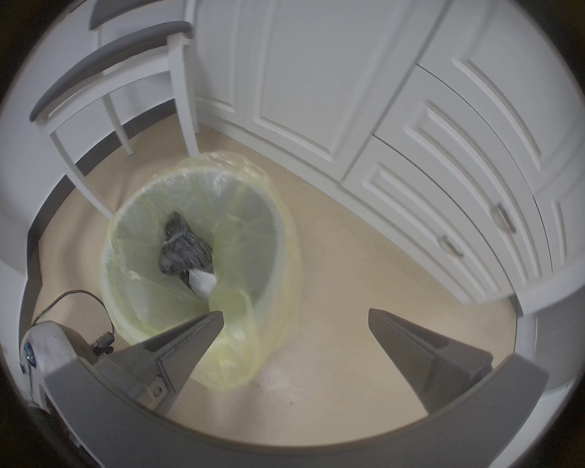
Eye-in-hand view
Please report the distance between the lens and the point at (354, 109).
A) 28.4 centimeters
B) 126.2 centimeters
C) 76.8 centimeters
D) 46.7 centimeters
A

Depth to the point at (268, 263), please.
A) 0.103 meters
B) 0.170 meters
B

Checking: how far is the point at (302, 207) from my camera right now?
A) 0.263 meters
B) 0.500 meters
B

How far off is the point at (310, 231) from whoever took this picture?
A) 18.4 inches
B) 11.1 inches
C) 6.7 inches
A

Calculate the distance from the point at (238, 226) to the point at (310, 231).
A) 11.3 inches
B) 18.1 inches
A

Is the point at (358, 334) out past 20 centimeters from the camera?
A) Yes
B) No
A

